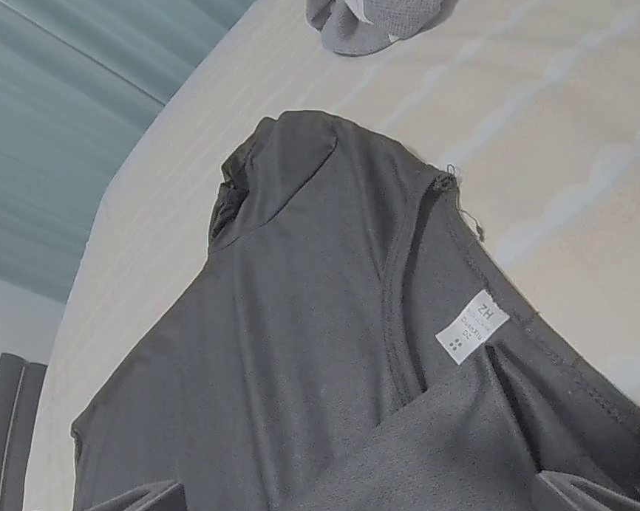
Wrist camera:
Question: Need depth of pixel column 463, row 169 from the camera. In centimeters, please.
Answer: 21.2 centimeters

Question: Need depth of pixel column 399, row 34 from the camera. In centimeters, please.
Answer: 32.1 centimeters

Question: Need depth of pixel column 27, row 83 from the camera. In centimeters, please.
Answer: 133.0 centimeters

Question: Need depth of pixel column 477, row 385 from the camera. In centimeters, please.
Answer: 14.5 centimeters

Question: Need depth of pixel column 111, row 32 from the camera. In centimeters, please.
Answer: 128.5 centimeters

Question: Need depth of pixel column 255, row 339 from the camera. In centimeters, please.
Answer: 26.9 centimeters

